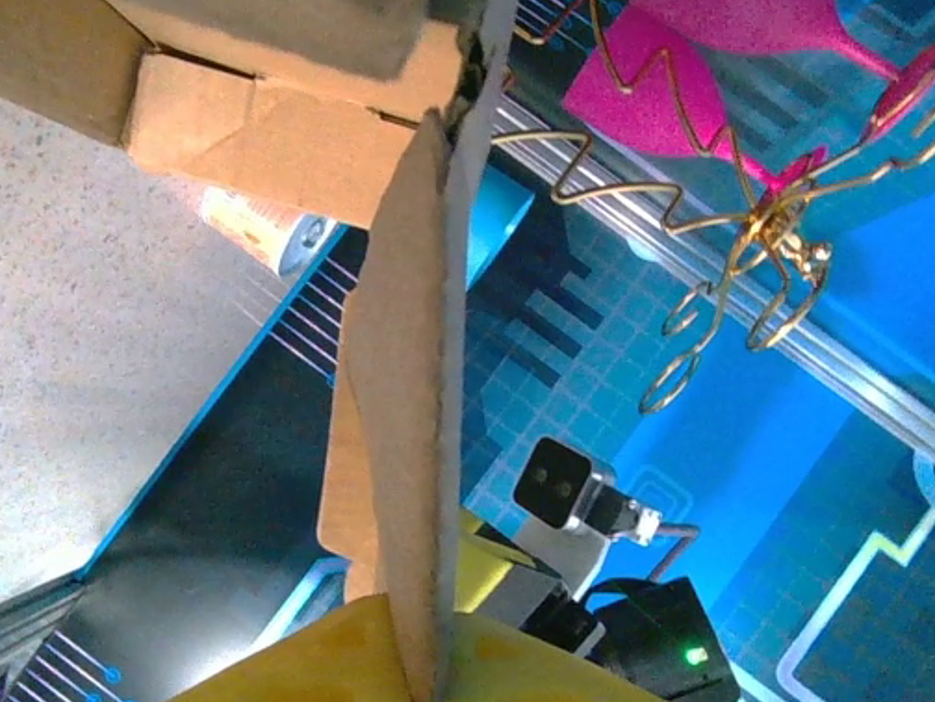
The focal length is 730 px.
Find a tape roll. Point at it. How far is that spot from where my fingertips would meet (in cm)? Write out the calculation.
Where the fingertips would meet: pixel (423, 649), depth ≈ 9.3 cm
Tape roll: pixel (275, 234), depth ≈ 45.4 cm
Ahead = object depth - fingertip depth = 45.4 - 9.3 = 36.1 cm
Right of the fingertips ≈ -8.8 cm
Down from the fingertips ≈ -12.7 cm
Straight-line distance = sqrt(ahead^2 + right^2 + down^2) = sqrt(36.1^2 + (-8.8)^2 + (-12.7)^2) = 39.3 cm
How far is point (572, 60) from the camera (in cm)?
68.8
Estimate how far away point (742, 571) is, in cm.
83.9
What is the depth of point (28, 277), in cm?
35.3
